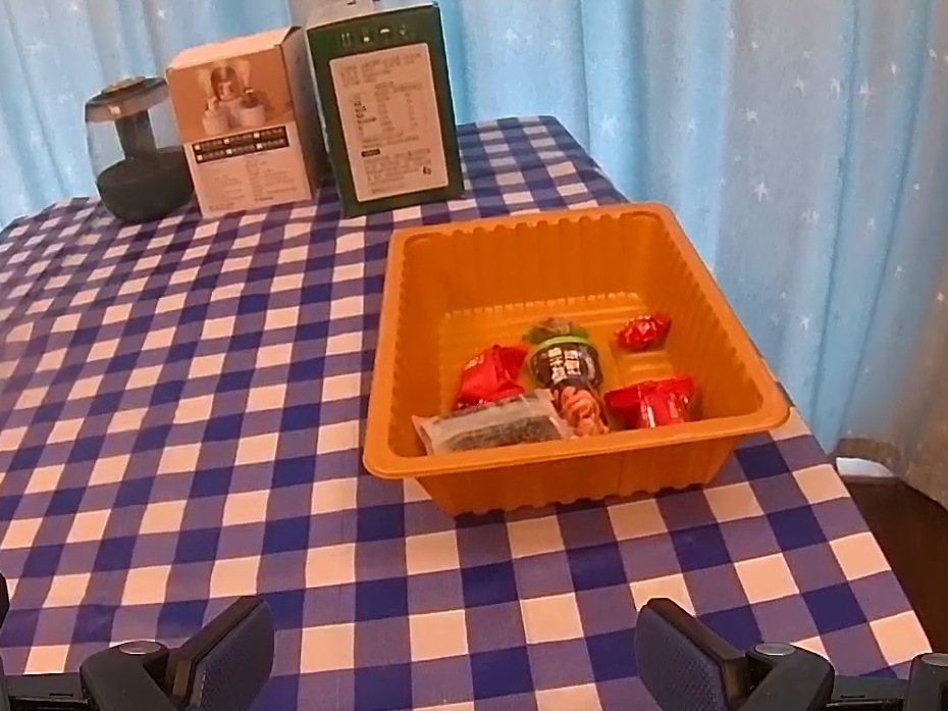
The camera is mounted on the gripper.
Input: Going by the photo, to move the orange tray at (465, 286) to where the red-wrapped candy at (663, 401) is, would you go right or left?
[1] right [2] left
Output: [1] right
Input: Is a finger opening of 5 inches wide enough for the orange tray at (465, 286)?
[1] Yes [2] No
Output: [2] No
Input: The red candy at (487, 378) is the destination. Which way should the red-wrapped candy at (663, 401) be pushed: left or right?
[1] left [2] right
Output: [1] left
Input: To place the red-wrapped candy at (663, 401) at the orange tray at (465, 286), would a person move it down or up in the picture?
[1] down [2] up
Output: [2] up
